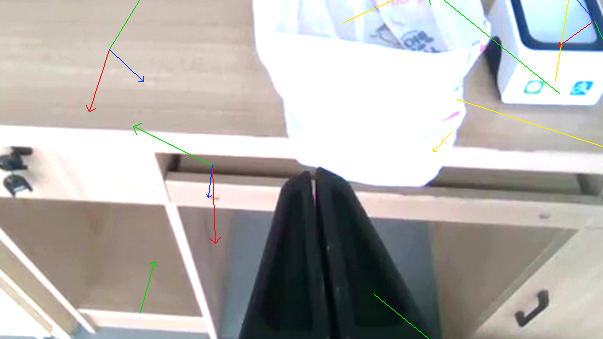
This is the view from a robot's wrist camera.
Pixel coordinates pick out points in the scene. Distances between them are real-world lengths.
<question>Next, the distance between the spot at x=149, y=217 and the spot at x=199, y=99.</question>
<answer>roughly 25.8 inches</answer>
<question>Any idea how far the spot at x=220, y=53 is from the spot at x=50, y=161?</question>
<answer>roughly 8.6 inches</answer>
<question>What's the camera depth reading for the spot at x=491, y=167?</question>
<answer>roughly 19.4 inches</answer>
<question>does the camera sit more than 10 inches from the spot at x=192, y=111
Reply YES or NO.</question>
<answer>YES</answer>
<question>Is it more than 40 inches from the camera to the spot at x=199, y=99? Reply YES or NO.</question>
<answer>NO</answer>
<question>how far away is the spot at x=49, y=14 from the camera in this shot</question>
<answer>roughly 22.4 inches</answer>
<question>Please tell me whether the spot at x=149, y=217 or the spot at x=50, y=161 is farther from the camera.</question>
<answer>the spot at x=149, y=217</answer>
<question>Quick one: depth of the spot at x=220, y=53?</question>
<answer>roughly 21.2 inches</answer>
